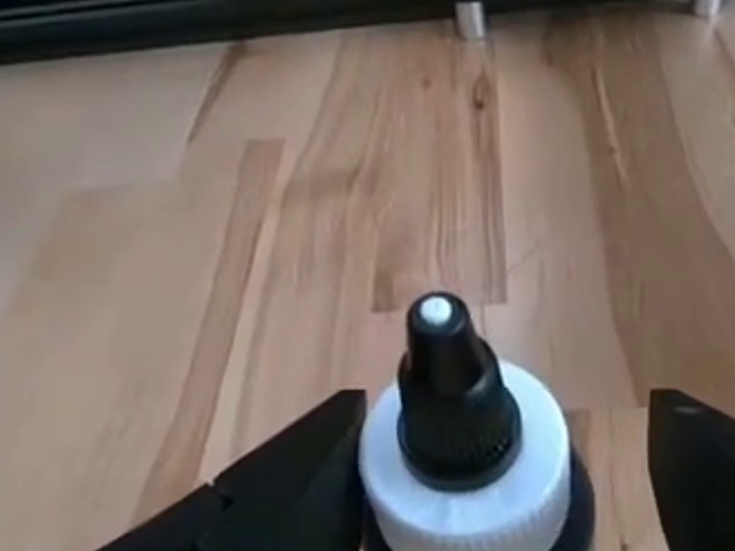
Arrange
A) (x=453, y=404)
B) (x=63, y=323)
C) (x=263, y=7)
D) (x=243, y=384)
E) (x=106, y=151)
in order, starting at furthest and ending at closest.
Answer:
(x=263, y=7) > (x=106, y=151) > (x=63, y=323) > (x=243, y=384) > (x=453, y=404)

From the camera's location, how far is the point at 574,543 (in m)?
0.092

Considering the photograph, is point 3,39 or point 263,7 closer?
point 263,7

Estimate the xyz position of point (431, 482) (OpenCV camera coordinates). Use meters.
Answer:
(0.008, 0.025, 0.085)

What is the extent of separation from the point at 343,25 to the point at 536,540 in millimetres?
318

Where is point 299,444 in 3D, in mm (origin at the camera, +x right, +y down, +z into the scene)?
(-8, 20, 86)

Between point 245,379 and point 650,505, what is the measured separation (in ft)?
0.401

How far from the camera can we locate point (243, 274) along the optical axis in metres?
0.258

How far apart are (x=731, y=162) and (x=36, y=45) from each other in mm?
341

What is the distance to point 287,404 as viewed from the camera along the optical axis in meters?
0.217

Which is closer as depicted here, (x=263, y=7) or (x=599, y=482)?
(x=599, y=482)

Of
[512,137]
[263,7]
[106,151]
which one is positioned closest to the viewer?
[512,137]

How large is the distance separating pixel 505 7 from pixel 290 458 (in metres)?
0.306

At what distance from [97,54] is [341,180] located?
18.5 cm

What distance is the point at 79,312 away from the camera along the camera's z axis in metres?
0.261

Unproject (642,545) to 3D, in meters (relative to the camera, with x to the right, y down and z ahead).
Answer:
(0.066, 0.065, 0.166)

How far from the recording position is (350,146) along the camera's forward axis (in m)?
0.296

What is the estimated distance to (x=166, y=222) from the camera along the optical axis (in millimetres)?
286

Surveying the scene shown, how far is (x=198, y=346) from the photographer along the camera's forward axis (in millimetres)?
239

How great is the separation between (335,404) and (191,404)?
0.436ft

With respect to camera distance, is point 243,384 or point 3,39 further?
point 3,39

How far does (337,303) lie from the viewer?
9.44 inches

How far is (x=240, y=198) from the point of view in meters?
0.287
